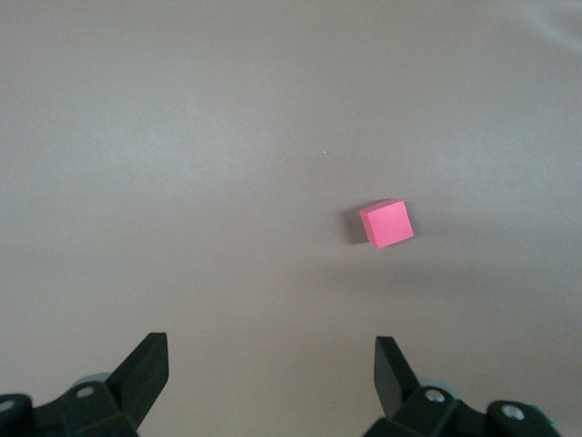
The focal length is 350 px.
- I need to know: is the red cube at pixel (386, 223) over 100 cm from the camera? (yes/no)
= no
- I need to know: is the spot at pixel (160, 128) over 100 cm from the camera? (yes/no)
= no
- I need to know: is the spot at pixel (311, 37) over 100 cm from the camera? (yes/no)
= no
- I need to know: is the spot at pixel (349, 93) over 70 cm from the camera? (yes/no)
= no
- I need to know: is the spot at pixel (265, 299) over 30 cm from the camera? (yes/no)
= yes
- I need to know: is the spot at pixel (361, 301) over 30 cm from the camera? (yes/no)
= yes
